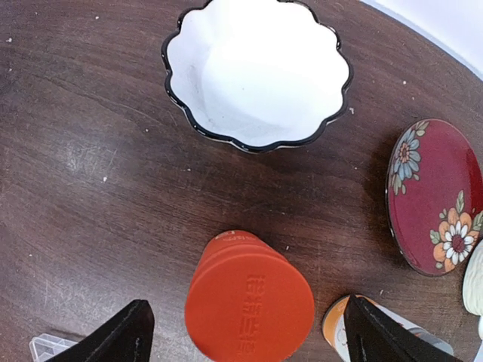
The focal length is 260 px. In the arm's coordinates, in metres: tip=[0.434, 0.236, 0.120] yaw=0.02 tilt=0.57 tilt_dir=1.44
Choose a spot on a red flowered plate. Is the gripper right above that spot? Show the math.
Red flowered plate: at (435, 184)
Spot straight below the gripper: (249, 316)
Gap right in the picture ~ 0.201 m
Gap up in the picture ~ 0.064 m
Picture right, in the arm's axes = (cos(yaw), sin(yaw)) = (cos(0.02), sin(0.02)) = (1.000, 0.020)
Picture up, in the arm's axes = (-sin(yaw), cos(yaw)) = (-0.020, 1.000)
Move = gap right * picture right + gap up * picture up = 0.201 * (1.000, 0.020) + 0.064 * (-0.020, 1.000) = (0.200, 0.068) m
Target = tip + move = (0.434, 0.236) + (0.200, 0.068) = (0.634, 0.304) m
Length of the move = sqrt(0.200**2 + 0.068**2) = 0.211 m
Lined up (within 0.02 m)? 0.211 >= 0.02, so no
